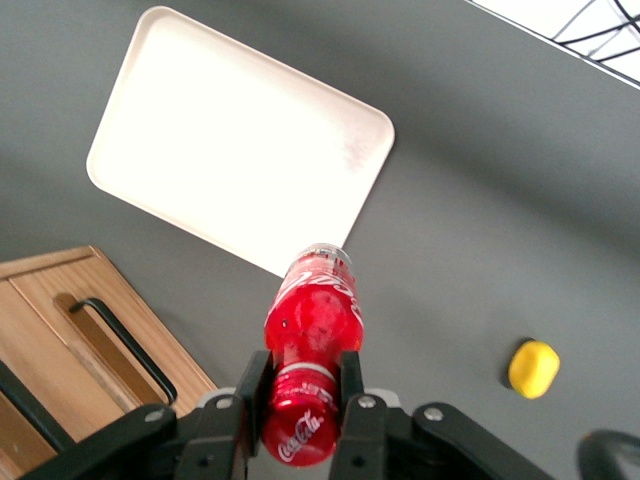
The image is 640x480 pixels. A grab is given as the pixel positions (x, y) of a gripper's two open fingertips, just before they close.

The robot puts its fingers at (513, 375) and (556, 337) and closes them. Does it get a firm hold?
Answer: No

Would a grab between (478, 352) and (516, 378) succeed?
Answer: No

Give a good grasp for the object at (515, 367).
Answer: [[502, 365], [560, 363]]

